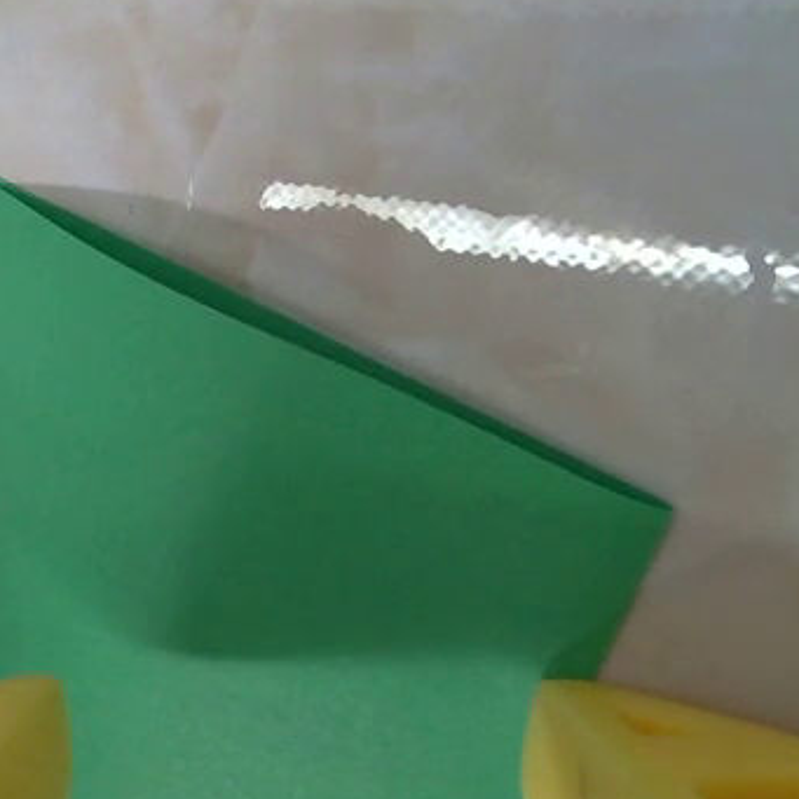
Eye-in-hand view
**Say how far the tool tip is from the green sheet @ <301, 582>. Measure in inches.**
Roughly 0.6 in.

